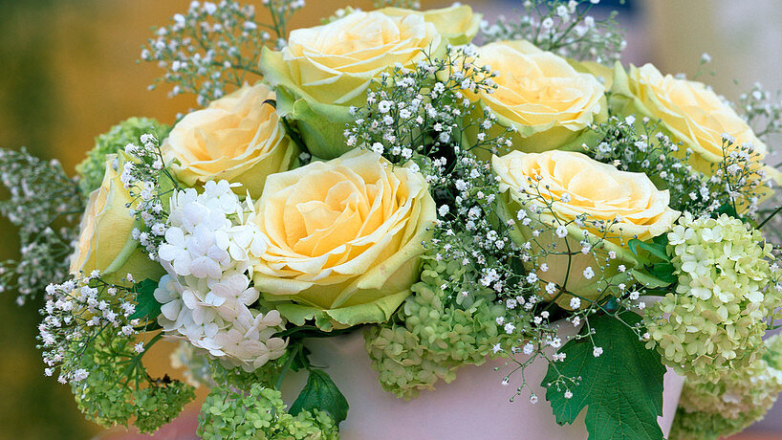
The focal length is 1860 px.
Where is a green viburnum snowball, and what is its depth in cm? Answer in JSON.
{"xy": [714, 298], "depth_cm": 74.1}
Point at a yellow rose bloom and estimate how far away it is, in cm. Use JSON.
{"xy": [580, 218], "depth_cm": 74.1}
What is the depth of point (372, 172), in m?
0.77
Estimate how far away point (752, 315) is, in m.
0.75
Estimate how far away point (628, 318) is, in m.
0.78
